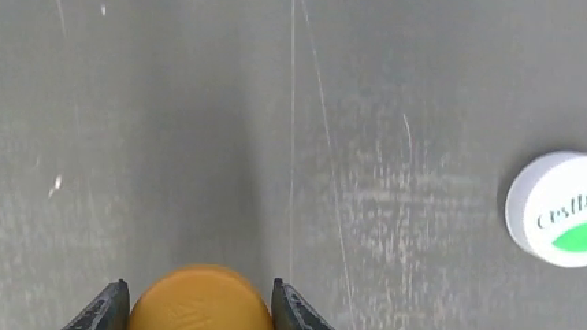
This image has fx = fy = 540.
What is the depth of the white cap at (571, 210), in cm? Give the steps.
True span ≈ 3.3 cm
Opposite edges: (571, 152), (571, 266)
Span in pixels = 266 − 152 = 114 px
Depth = focal length × true span ÷ span in pixels = 540 × 3.3 ÷ 114 = 15.6 cm
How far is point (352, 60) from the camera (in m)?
0.156
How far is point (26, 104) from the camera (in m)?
0.163
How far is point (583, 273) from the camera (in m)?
0.167
